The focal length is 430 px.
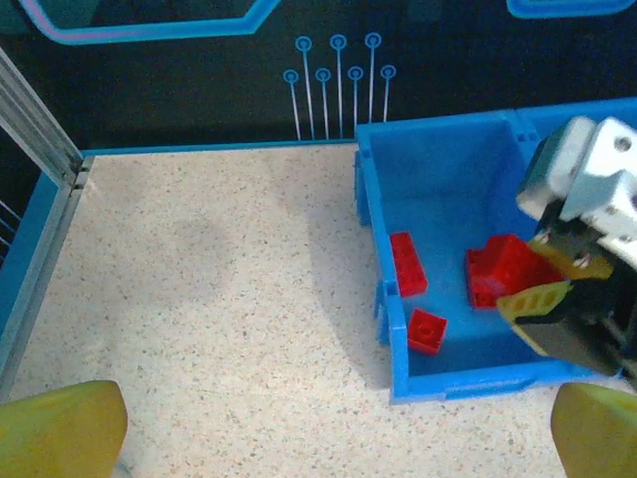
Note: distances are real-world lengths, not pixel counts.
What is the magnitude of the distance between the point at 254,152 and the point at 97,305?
25.4cm

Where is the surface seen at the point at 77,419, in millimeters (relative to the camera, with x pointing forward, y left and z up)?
(78, 44, -33)

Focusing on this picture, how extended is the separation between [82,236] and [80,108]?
163mm

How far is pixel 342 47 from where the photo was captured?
465 mm

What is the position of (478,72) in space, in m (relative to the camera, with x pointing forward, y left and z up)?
(0.488, -0.182, 0.189)

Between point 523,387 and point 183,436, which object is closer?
point 523,387

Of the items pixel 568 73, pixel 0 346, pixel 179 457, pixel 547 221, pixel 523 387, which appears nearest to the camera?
pixel 547 221

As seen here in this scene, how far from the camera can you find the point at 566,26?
440mm

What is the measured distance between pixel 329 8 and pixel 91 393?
0.44 metres

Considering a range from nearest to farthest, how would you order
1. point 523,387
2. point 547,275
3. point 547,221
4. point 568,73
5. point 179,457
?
point 547,221 < point 547,275 < point 523,387 < point 179,457 < point 568,73

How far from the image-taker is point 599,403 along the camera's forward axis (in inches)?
2.97

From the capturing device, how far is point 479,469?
0.34 m

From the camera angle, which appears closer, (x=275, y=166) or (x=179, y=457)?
(x=179, y=457)

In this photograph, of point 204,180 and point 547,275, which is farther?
point 204,180

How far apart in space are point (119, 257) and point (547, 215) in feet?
1.45

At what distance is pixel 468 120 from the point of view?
15.79 inches

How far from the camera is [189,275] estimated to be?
1.519ft

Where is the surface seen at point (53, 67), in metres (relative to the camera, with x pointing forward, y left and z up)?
(0.489, 0.296, 0.192)

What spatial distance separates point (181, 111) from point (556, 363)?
48.5 centimetres

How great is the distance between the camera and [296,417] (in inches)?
14.88

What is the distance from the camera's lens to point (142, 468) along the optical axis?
364 millimetres

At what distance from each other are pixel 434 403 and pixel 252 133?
1.277 ft

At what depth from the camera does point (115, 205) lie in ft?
1.71
